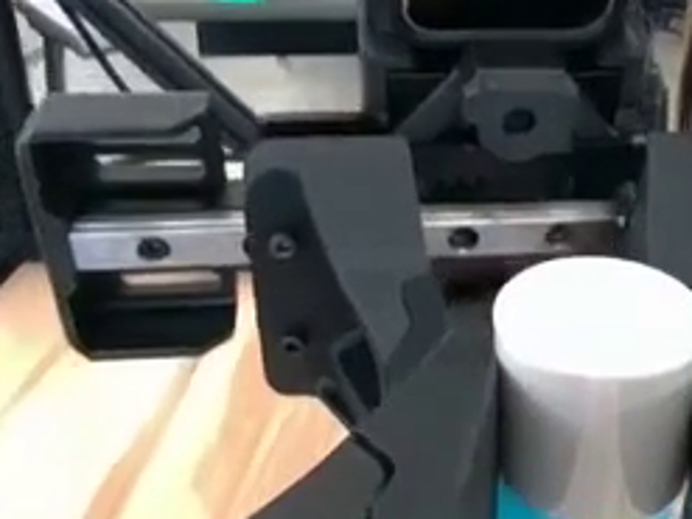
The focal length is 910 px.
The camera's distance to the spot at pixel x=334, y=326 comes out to 18 cm.
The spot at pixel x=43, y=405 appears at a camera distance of 50 cm.
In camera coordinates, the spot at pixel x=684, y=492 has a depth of 9 cm.
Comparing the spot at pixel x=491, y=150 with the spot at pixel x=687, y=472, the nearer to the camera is the spot at pixel x=687, y=472.
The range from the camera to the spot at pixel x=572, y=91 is 18 cm.
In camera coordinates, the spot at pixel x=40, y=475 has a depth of 45 cm.
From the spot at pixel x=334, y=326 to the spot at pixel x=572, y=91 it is 7 cm.
